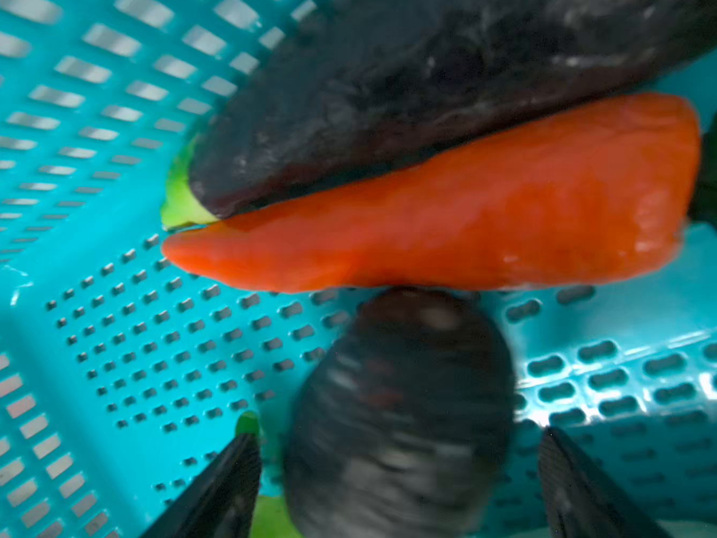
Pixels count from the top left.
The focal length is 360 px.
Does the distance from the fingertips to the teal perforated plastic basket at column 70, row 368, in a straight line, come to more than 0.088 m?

Yes

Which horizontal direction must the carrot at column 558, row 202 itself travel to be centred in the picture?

Left

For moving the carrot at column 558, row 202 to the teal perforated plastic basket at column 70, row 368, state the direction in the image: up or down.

Down

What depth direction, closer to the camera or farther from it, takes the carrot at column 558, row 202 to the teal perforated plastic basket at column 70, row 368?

Farther

